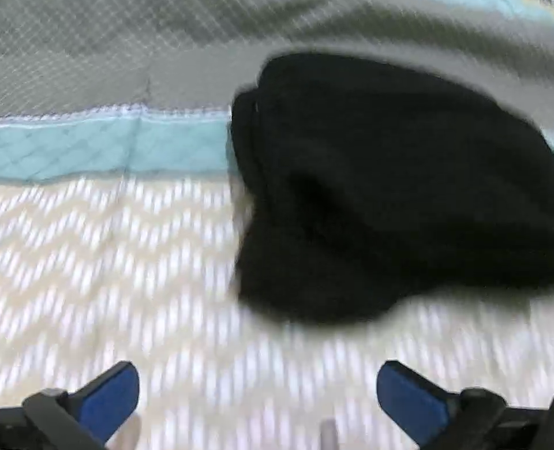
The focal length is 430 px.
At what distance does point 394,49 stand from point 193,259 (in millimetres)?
382

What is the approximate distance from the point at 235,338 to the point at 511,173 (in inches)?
8.11

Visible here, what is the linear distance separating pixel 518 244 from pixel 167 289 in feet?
0.708

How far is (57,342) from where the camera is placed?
0.207 m

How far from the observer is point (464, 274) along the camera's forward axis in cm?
24.9

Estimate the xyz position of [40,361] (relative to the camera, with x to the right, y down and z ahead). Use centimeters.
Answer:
(-12.7, 7.1, 19.8)

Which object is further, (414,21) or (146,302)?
(414,21)

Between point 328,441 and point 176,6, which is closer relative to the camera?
point 328,441

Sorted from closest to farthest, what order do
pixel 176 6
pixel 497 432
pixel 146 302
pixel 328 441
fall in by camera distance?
pixel 497 432 → pixel 328 441 → pixel 146 302 → pixel 176 6

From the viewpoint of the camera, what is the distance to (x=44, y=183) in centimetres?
29.7

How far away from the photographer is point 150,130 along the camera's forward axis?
35.6cm

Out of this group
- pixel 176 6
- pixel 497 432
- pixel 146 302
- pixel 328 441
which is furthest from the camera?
pixel 176 6

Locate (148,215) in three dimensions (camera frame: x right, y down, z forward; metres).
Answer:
(-0.086, -0.007, 0.282)

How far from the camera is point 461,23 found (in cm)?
49.1

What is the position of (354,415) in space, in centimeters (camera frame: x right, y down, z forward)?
(3.9, 9.3, 19.7)

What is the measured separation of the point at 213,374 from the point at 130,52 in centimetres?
38.3

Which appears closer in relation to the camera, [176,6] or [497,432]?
[497,432]

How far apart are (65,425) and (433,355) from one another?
200 mm

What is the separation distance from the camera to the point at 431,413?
10.4cm

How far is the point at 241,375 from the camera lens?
0.209 meters

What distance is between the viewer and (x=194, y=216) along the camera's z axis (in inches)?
11.27

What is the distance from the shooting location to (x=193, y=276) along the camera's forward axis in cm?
25.0

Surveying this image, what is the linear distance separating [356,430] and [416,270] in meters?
0.100
